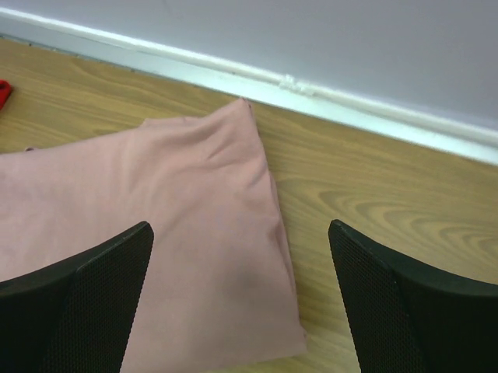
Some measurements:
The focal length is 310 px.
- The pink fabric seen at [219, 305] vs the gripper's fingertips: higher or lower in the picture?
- lower
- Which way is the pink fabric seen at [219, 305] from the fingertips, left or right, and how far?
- left 0.7 inches
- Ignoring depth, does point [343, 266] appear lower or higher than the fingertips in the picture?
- lower
